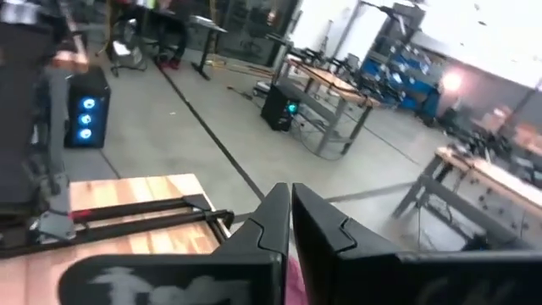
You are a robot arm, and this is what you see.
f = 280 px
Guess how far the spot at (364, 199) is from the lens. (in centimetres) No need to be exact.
295 cm
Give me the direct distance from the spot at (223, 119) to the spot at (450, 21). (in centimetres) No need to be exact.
417 cm
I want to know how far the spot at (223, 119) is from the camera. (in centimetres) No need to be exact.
340 cm
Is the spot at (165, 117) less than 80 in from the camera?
nope
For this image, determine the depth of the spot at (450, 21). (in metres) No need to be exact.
4.55 m
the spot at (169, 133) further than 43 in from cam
yep
